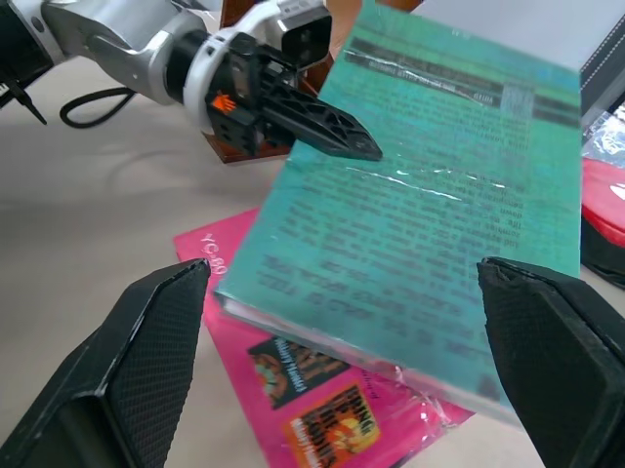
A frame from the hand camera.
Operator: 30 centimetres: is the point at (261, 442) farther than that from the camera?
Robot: No
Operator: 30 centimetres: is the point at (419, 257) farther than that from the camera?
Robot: No
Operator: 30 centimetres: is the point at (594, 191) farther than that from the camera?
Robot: Yes
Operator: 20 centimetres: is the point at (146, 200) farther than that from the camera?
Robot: Yes
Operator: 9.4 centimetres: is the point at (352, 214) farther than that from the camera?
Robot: Yes
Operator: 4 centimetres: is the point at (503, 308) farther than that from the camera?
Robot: Yes
